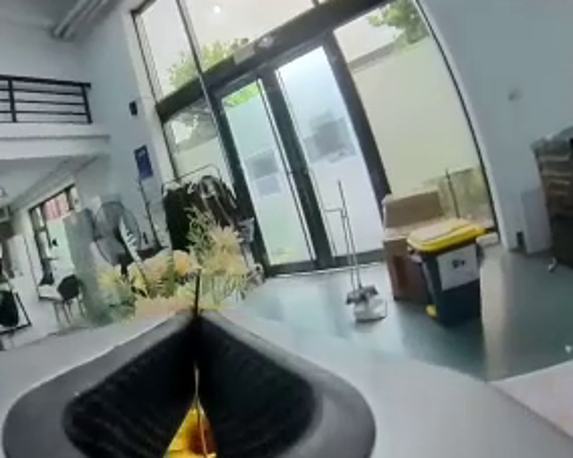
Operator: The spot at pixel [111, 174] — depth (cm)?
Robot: Approx. 404.8 cm
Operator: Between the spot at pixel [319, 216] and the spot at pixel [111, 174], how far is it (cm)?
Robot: Approx. 312.5 cm
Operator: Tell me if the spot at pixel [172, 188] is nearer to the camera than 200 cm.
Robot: Nope
